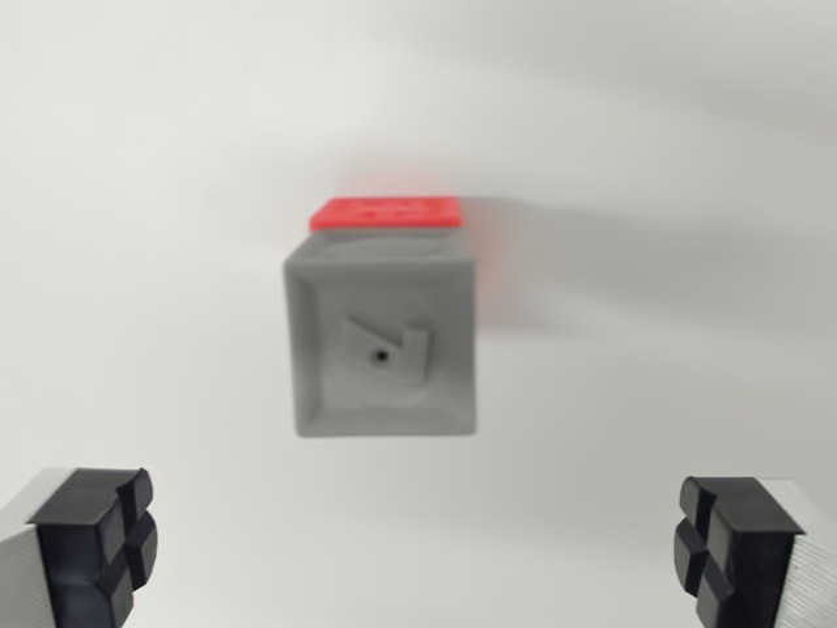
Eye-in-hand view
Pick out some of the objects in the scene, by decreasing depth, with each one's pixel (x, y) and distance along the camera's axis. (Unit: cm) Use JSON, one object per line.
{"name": "red plastic block", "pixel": [339, 212], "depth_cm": 25.1}
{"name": "gray plastic cube", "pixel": [382, 321], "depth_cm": 19.3}

